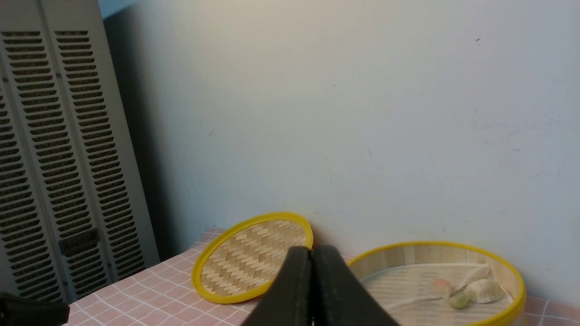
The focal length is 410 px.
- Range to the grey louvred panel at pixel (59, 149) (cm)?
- 95.7 cm
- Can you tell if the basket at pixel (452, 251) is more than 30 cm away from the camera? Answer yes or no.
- Yes
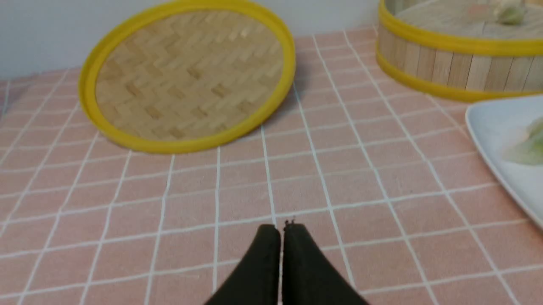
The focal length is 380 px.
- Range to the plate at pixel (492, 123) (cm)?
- 35.8 cm
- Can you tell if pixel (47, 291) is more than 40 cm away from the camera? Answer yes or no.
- No
